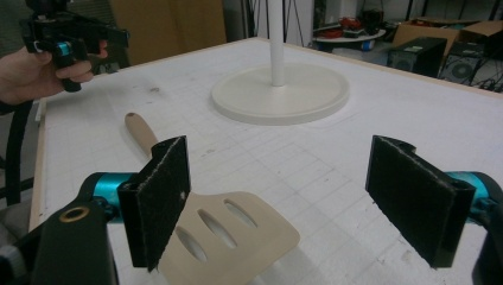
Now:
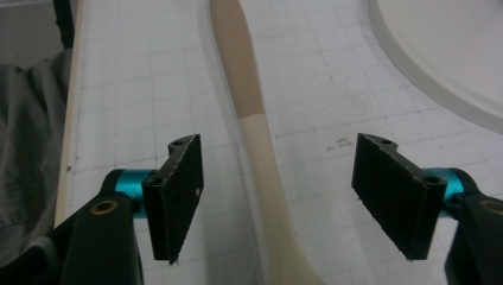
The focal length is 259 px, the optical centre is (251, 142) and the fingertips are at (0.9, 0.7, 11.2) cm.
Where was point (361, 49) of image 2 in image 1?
[213, 118]
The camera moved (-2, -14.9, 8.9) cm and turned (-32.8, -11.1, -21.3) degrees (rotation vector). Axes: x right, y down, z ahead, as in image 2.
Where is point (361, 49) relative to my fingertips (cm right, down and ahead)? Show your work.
In image 1: (213, 118)
Lens distortion: small
Without the rotation = (213, 118) rotated by (32.8, 11.1, 21.3) degrees = (308, -63)
Disparity in y = -63 - 49 = -112 px
Pixels from centre = -63 - 142 = -205 px
Depth = (focal length * move down - pixels from centre * move ahead) / disparity = (259 * (-14.9) - (-205) * 8.9) / (-112) = (-3859.1 - (-1824.5)) / (-112) = -2034.6 / (-112) = 18.2 cm
Right of the camera = (x - centre x) * depth / focal length = (361 - 251) * 18.2 / 259 = 7.7 cm
Down from the camera = (y - centre y) * depth / focal length = (49 - 142) * 18.2 / 259 = -6.5 cm
From the fingertips = (right, down, depth) - fingertips = (7.7, -6.5, 18.2) - (0.9, 0.7, 11.2) = (6.8, -7.2, 7.0) cm
Between the fingers? no
